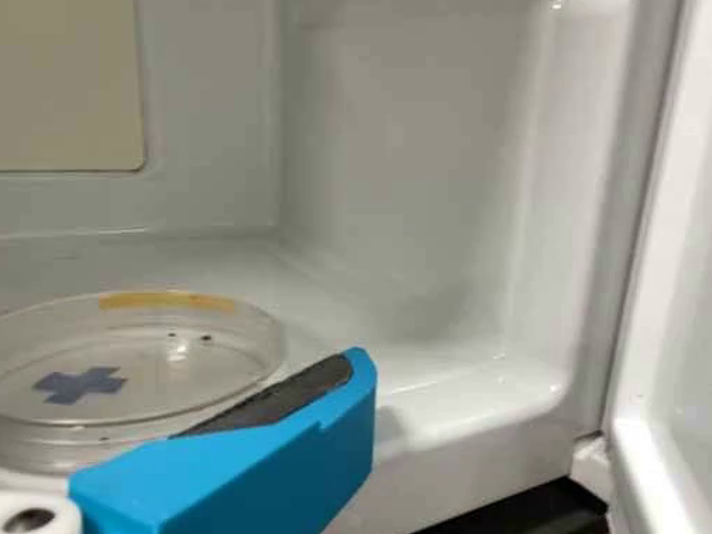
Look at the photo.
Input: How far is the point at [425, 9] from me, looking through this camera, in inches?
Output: about 10.6 in
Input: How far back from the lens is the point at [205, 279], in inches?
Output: about 13.1 in
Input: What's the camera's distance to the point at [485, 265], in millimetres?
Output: about 247 mm
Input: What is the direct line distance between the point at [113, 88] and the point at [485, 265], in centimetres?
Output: about 23.6 cm
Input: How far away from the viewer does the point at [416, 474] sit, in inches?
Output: about 7.5 in
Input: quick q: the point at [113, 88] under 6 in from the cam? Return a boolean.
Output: false
